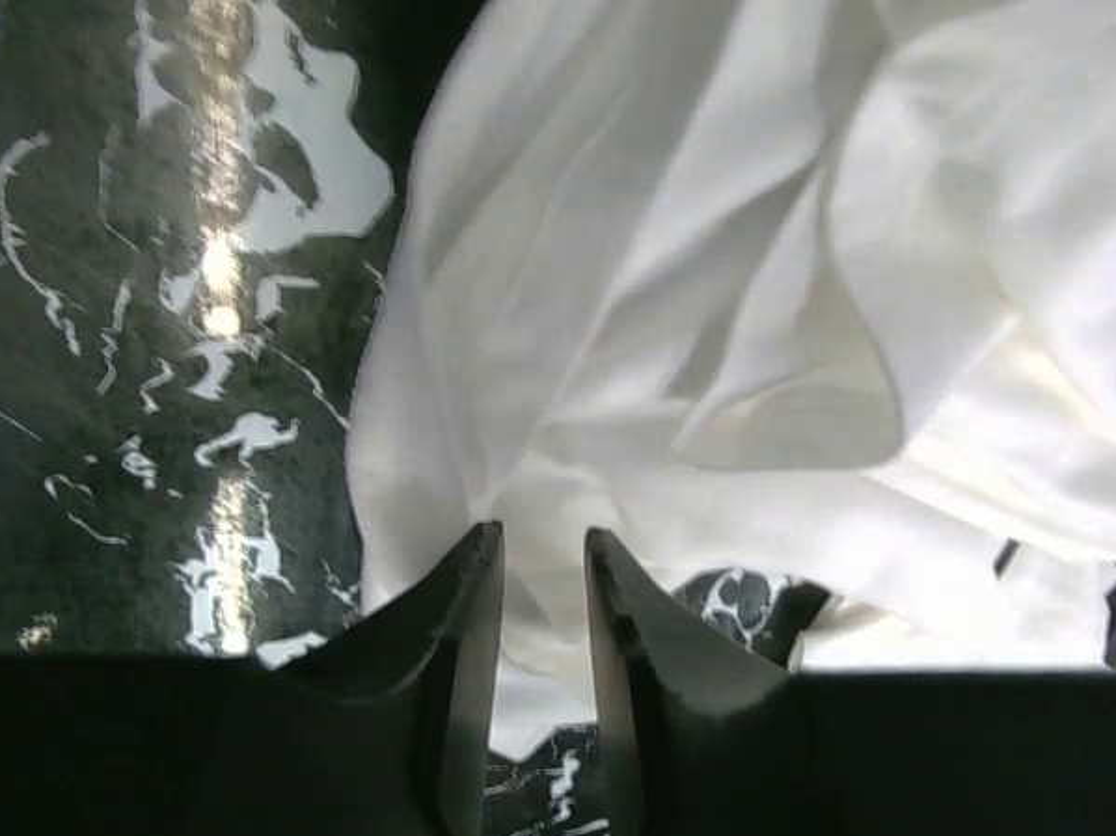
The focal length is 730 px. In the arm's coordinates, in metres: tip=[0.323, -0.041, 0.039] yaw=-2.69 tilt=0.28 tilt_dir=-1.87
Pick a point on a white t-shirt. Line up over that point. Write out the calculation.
White t-shirt: at (768, 287)
Spot straight below the gripper: (530, 488)
Offset right in the image ~ 0.045 m
Offset up in the image ~ 0.048 m
Image right, in the arm's axes = (cos(yaw), sin(yaw)) = (cos(-2.69), sin(-2.69)) = (-0.900, -0.436)
Image up, in the arm's axes = (-sin(yaw), cos(yaw)) = (0.436, -0.900)
Move = offset right * image right + offset up * image up = 0.045 * (-0.900, -0.436) + 0.048 * (0.436, -0.900) = (-0.020, -0.063) m
New position = tip + move = (0.323, -0.041) + (-0.020, -0.063) = (0.303, -0.104) m
Distance to move = sqrt((-0.020)**2 + (-0.063)**2) = 0.066 m
Lined up already (within 0.02 m)? 0.066 >= 0.02, so no
